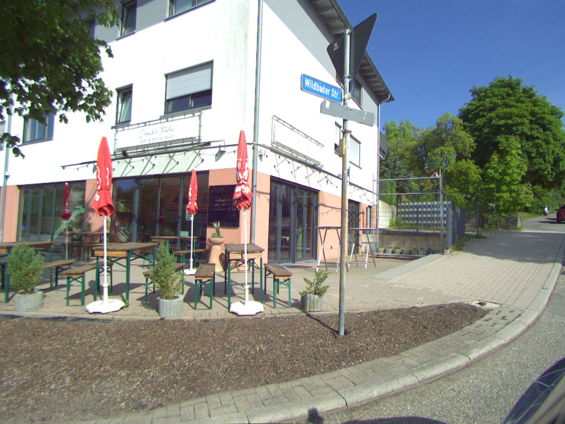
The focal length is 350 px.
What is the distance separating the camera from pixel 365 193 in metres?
17.9

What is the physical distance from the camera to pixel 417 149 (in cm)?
2742

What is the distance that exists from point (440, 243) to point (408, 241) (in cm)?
135

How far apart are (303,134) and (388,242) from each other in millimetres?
7907

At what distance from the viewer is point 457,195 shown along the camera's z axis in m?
25.0

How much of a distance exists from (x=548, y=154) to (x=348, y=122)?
28049 mm

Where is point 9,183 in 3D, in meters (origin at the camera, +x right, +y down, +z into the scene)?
(-11.64, -1.15, 14.34)

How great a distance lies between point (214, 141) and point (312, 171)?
13.7ft

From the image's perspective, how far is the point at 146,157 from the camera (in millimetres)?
10254

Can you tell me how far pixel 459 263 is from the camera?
8.96 metres

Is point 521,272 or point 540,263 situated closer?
point 521,272

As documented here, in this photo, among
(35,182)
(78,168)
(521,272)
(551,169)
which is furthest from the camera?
(551,169)

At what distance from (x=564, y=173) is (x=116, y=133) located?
32016 mm

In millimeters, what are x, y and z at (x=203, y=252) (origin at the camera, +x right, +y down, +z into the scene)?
(-2008, 1000, 8820)

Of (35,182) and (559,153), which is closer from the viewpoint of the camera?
(35,182)

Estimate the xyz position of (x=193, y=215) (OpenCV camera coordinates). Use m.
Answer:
(-2.01, 0.07, 7.78)

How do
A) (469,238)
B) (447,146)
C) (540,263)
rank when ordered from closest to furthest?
(540,263) < (469,238) < (447,146)

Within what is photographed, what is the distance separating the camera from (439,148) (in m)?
24.7

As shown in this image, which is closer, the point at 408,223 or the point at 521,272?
the point at 521,272

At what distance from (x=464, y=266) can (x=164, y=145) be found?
8.44 metres

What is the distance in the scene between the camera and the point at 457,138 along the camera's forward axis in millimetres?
25381

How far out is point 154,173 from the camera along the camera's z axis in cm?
1007

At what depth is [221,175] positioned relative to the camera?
8853 millimetres
